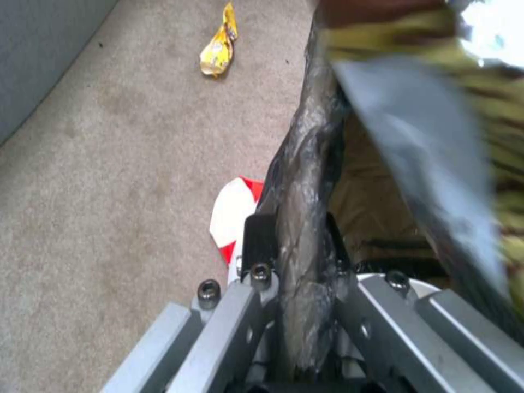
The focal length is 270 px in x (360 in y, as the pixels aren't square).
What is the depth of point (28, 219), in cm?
44.8
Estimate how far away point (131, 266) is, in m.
0.441
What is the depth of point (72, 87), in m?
0.583
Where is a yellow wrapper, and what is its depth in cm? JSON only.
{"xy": [217, 55], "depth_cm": 65.8}
